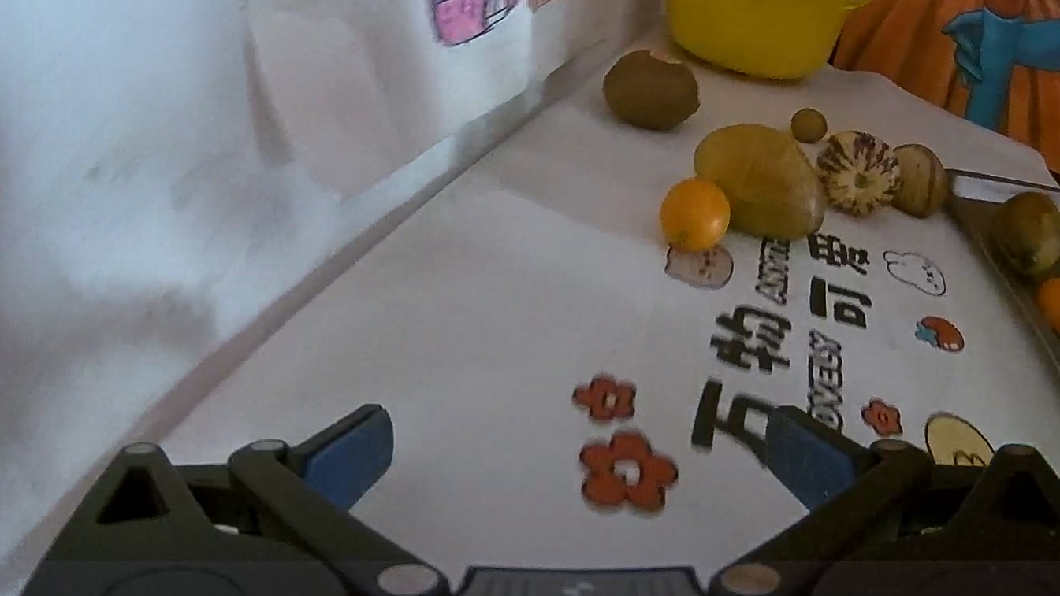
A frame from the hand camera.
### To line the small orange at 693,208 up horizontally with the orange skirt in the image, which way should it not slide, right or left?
left

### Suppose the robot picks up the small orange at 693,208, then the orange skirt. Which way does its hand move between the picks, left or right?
right

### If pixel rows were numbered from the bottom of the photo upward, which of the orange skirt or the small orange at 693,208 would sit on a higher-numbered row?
the orange skirt

